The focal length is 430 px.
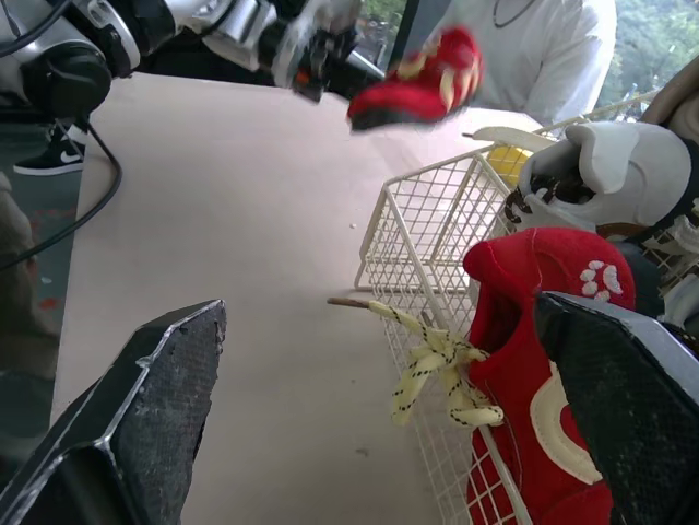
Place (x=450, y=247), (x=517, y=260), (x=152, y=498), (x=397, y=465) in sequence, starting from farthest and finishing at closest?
(x=450, y=247)
(x=397, y=465)
(x=517, y=260)
(x=152, y=498)

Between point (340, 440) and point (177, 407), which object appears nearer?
point (177, 407)

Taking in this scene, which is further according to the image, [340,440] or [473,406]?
[340,440]

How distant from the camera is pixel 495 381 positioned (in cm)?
17.5

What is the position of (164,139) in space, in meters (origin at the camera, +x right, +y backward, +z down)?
(-0.205, -0.475, -0.138)

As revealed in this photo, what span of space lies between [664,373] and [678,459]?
1.2cm

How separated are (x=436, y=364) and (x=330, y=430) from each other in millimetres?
138

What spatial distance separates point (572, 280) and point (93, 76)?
34.2 cm

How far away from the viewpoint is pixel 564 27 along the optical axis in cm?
84.4

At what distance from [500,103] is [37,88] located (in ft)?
2.879

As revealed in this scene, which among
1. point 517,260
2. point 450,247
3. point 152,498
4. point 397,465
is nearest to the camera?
point 152,498

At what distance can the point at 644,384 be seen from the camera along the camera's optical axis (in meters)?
0.067

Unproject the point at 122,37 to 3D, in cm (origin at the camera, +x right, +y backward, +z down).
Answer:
(-17.2, -32.4, -17.2)

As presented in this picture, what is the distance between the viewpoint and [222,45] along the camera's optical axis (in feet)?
1.230

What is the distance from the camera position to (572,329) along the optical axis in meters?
0.088

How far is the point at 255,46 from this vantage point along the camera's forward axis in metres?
0.372

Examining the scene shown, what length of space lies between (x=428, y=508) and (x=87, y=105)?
1.218 ft

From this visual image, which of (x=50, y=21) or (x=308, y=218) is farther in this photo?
(x=308, y=218)

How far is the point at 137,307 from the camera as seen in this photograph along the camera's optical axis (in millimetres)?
316

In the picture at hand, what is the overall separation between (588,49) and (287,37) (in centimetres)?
73.3

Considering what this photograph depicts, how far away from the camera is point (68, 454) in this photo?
0.182ft

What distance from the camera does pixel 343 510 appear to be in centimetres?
25.1

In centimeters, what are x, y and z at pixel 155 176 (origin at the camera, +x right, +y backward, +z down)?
(-19.3, -42.8, -8.7)
